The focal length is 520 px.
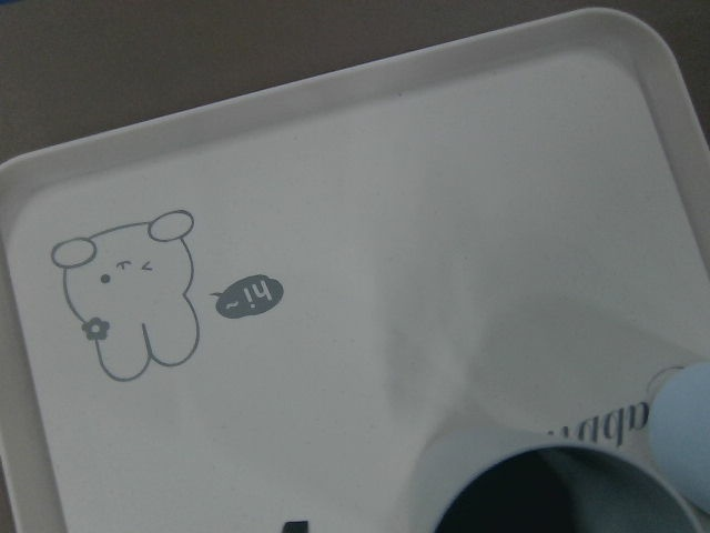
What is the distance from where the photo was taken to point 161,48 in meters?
0.230

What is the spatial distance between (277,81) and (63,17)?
0.331 ft

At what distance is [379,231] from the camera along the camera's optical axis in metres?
0.222

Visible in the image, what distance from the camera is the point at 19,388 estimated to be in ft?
0.686

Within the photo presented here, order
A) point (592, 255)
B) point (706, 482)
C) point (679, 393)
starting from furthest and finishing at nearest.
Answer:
point (592, 255)
point (679, 393)
point (706, 482)

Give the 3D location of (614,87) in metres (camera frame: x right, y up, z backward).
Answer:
(0.117, 0.082, -0.232)

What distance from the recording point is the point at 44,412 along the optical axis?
0.686 ft

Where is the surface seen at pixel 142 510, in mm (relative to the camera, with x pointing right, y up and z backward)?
(-85, -96, -206)

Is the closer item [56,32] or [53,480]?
[53,480]

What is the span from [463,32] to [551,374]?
157mm

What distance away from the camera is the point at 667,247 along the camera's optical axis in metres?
0.225

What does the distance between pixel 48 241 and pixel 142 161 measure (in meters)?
0.052

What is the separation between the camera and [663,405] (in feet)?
0.676

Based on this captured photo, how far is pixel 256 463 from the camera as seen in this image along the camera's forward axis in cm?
20.9

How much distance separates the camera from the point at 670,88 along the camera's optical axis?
0.228 m

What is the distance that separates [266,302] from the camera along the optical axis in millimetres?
217

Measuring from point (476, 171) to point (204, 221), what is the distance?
0.120m

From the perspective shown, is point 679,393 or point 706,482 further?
point 679,393

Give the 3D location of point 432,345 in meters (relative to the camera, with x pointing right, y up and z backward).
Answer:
(0.032, -0.032, -0.217)

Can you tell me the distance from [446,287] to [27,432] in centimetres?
18.1

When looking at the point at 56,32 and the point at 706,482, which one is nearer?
the point at 706,482

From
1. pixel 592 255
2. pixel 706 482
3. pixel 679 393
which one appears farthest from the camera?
pixel 592 255

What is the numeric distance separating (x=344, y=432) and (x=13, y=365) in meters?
0.138
